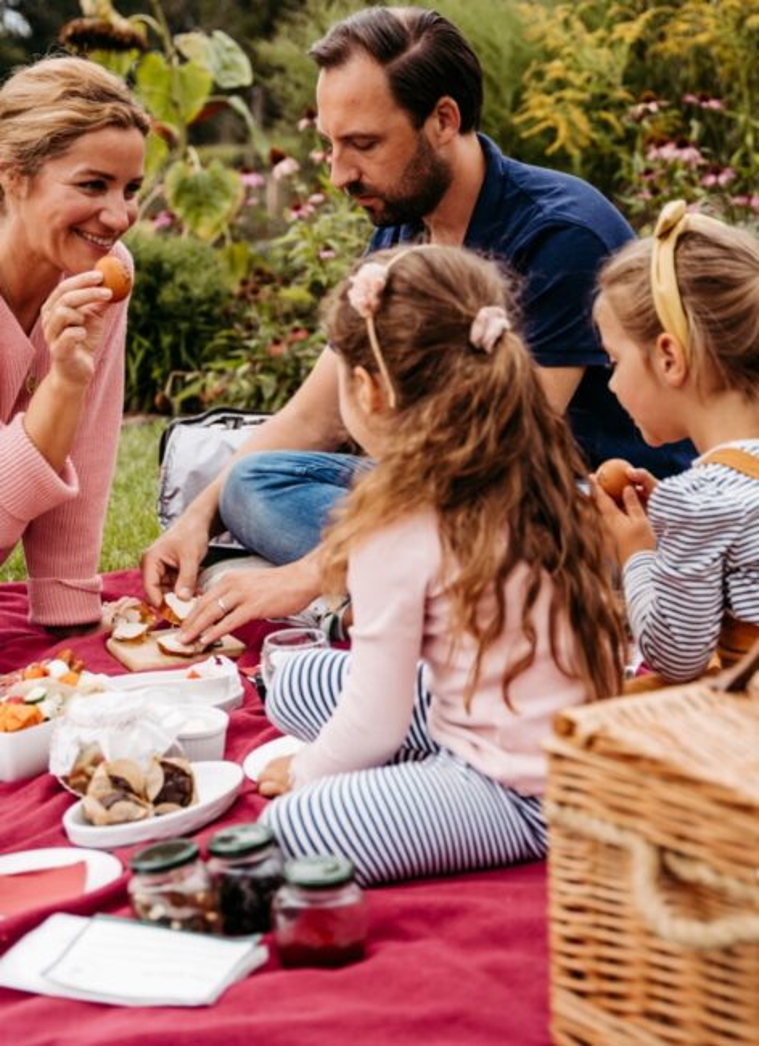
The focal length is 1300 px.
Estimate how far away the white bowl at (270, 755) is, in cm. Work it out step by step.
Opposite edges: (244, 775), (297, 738)
Real span ≈ 12.0 cm
Apparent span = √((297 - 244)² + (775 - 738)²) = 65 px
Depth = focal length · real span / apparent span = 1300 · 12.0 / 65 = 240.0 cm
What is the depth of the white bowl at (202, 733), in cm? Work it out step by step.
Opposite edges: (200, 704), (200, 761)
Real span ≈ 10.6 cm
Apparent span = 761 - 704 = 57 px
Depth = focal length · real span / apparent span = 1300 · 10.6 / 57 = 241.8 cm
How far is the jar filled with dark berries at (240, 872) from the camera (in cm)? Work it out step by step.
Opposite edges: (243, 824), (243, 936)
Real span ≈ 14.9 cm
Apparent span = 936 - 824 = 112 px
Depth = focal length · real span / apparent span = 1300 · 14.9 / 112 = 172.9 cm
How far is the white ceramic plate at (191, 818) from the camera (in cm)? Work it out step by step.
Opposite edges: (67, 838), (243, 780)
Real span ≈ 30.1 cm
Apparent span = √((243 - 67)² + (838 - 780)²) = 185 px
Depth = focal length · real span / apparent span = 1300 · 30.1 / 185 = 211.5 cm
